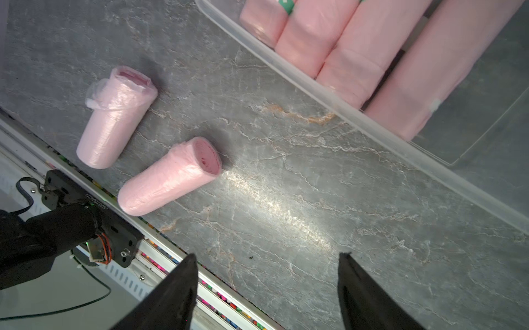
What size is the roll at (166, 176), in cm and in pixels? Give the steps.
Real span ~ 13.9 cm
Edges: (117, 201), (216, 151)
Span in pixels = sqrt((216 - 117)**2 + (201 - 151)**2) = 111 px
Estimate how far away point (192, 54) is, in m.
0.231
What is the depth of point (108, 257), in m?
0.305
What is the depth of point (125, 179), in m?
0.288
